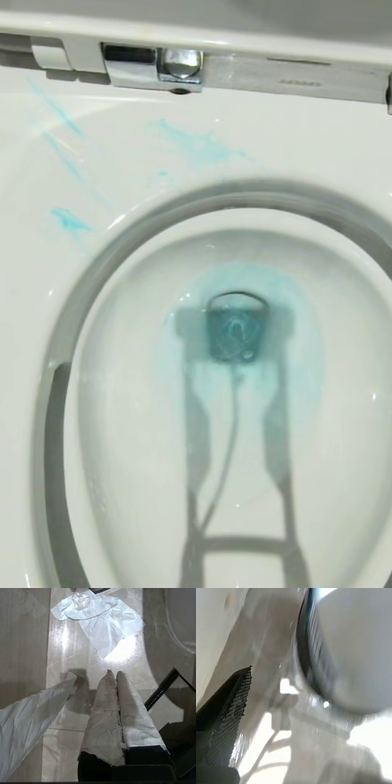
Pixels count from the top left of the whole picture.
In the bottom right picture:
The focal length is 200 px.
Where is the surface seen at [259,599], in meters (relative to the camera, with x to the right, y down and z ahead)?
(-0.053, -0.133, 0.308)

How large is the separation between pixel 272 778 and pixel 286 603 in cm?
27.0

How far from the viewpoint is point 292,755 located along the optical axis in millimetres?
303

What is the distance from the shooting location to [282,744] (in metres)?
0.303

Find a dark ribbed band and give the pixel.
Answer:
(304, 647)

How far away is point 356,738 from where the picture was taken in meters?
0.310

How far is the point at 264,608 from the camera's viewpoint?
30.7cm

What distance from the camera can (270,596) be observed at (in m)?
0.310

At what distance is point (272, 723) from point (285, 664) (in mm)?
93

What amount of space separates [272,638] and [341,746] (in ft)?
0.652

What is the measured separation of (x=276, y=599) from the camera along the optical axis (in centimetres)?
31.0

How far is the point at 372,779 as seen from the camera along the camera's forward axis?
0.307 m

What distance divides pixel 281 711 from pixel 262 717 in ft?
0.098

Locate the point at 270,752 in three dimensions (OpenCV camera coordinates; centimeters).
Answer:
(-3.5, 10.1, 30.1)

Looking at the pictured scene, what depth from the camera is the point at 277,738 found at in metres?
0.303
